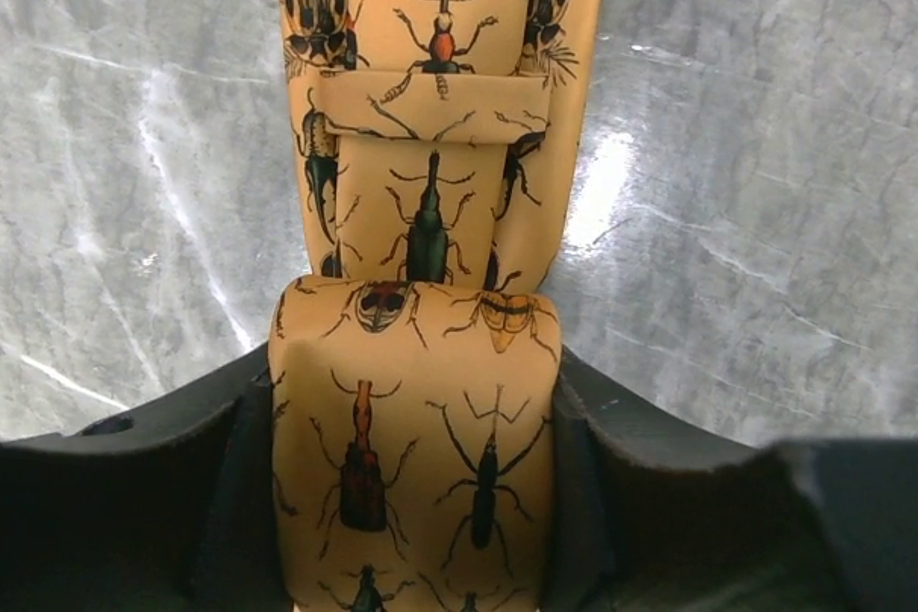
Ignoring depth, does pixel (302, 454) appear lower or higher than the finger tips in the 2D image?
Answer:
In the 2D image, pixel (302, 454) appears lower than the finger tips.
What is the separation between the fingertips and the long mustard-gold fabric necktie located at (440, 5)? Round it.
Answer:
I'd put it at 7 cm.
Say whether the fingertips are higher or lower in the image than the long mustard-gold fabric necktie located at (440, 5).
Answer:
In the image, the fingertips appear lower than the long mustard-gold fabric necktie located at (440, 5).
